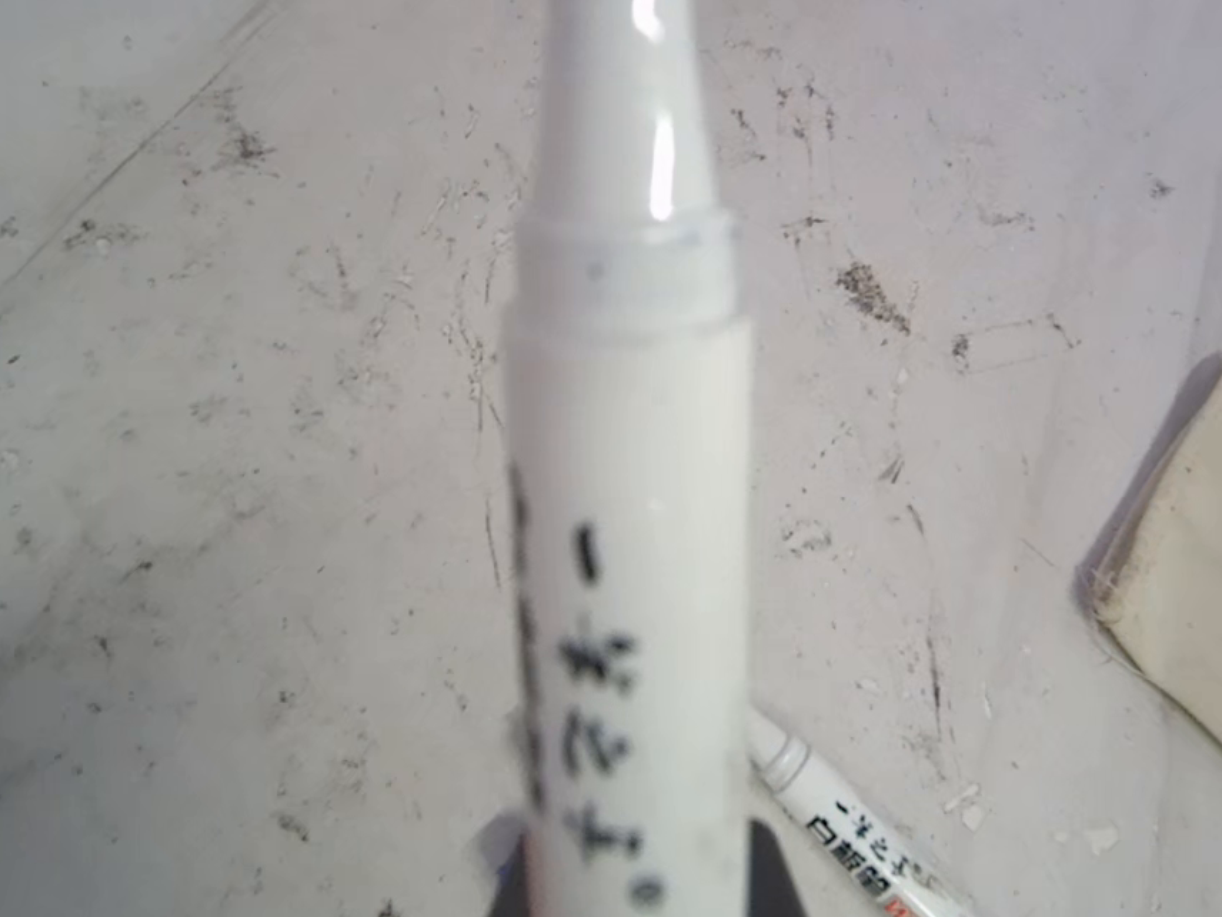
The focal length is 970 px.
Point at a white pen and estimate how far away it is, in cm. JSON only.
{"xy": [624, 322], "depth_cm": 5.2}
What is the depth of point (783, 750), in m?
0.215
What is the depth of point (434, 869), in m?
0.193
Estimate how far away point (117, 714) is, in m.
0.190
